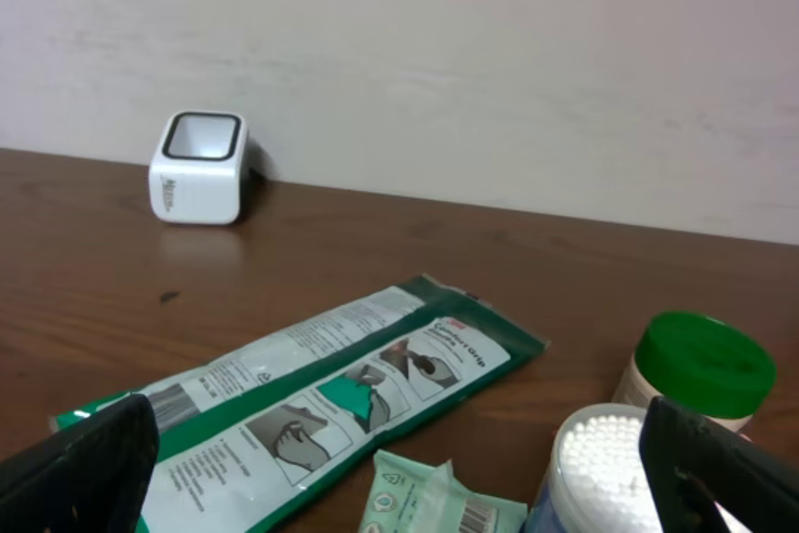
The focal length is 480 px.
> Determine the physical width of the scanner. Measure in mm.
93 mm.
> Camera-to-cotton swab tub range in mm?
206 mm.
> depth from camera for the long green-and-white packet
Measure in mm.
293 mm.
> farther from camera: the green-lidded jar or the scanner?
The scanner.
